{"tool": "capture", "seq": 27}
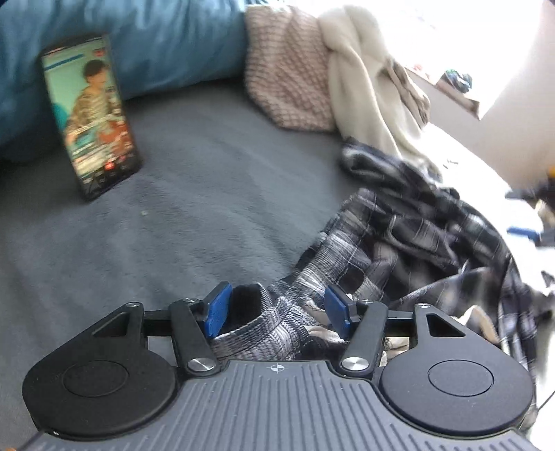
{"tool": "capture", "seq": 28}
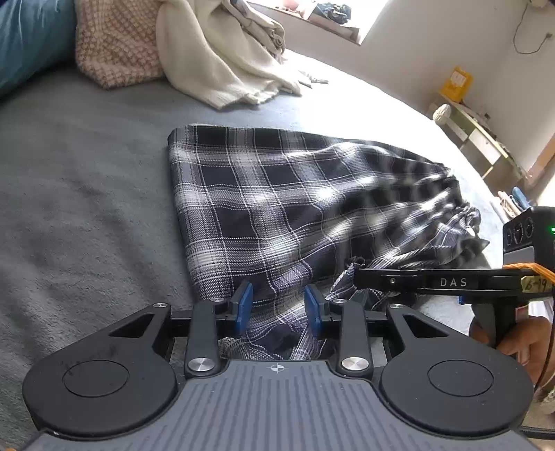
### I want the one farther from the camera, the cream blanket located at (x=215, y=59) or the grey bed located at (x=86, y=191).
cream blanket

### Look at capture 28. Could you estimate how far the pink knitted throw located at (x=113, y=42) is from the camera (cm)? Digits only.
27.1

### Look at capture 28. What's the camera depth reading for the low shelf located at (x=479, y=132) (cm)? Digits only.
120.0

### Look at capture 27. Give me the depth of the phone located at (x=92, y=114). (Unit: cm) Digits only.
17.7

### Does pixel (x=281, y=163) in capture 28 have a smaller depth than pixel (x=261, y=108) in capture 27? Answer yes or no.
yes

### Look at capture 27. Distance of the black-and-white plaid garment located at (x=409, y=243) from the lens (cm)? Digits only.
23.1

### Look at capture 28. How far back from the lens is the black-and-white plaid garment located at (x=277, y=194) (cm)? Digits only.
23.6

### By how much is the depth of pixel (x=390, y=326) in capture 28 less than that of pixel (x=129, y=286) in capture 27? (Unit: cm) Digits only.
7.6

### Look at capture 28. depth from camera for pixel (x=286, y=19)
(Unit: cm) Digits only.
117.7

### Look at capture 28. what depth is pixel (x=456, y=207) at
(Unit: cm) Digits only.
36.4

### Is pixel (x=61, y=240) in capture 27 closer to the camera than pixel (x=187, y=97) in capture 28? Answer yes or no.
yes

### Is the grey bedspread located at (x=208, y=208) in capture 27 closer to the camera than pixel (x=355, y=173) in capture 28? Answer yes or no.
yes

